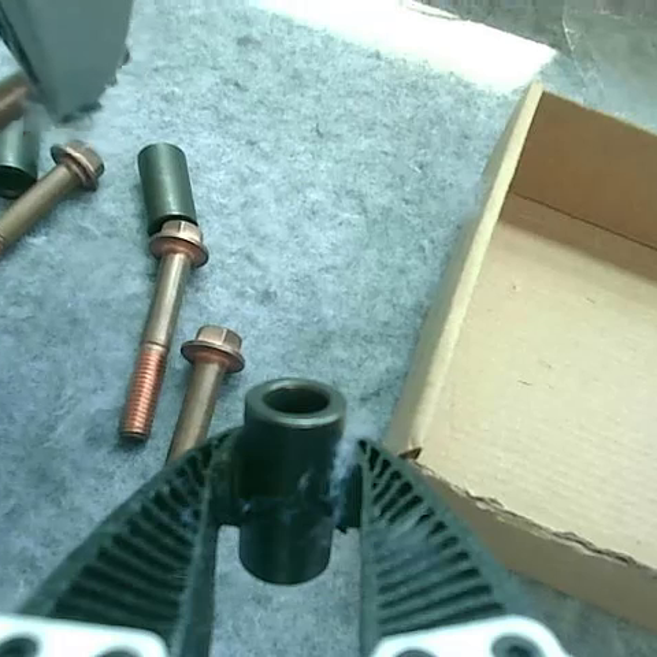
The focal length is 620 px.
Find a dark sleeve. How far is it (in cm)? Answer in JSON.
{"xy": [293, 471], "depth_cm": 10.6}
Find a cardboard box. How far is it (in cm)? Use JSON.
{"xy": [638, 382], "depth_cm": 22.4}
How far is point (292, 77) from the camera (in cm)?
28.0
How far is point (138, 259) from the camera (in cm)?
21.8
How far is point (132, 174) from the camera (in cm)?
23.6
